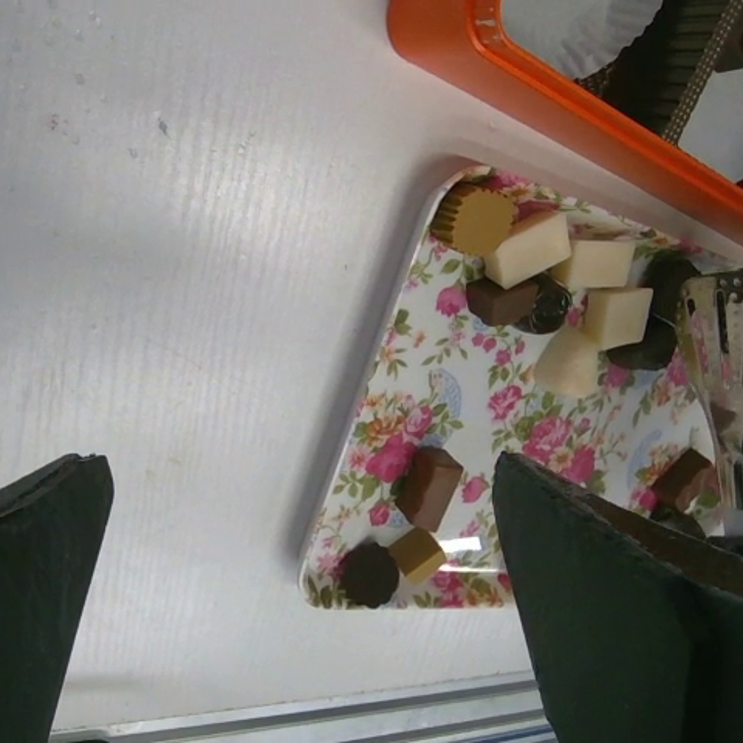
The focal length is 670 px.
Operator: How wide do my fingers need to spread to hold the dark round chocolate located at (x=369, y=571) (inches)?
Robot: The dark round chocolate located at (x=369, y=571): about 1.1 inches.
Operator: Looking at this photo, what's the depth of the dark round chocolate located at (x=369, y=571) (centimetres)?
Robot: Roughly 32.4 centimetres from the viewpoint.
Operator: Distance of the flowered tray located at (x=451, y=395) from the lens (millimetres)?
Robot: 317 millimetres.
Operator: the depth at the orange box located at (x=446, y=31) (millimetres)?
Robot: I'd estimate 212 millimetres.
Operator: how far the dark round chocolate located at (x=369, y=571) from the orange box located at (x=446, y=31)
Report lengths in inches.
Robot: Looks like 9.2 inches.
